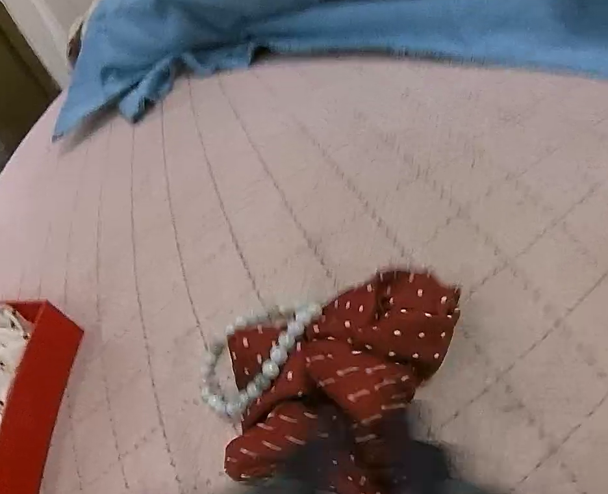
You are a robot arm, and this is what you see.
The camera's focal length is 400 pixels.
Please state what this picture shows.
The picture shows a bunched dark red fabric item with small pale marks and a loop of pale beads, with part of a red box and some blue cloth nearby.

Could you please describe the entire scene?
A bunched piece of dark red fabric with pale dashes lies in the foreground, with a strand of light, rounded beads looped against it. Part of an open red box holding something whitish is visible at the left edge, and a blue cloth is spread along the top. A dark, blurred shape appears at the bottom of the view.

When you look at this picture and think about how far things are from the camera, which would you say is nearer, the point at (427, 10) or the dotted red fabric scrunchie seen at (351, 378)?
Measured from the camera, the closer of the point at (427, 10) and the dotted red fabric scrunchie seen at (351, 378) is the dotted red fabric scrunchie seen at (351, 378).

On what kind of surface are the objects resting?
They are resting on a pale, pinkish surface patterned with thin, dark crossing lines.

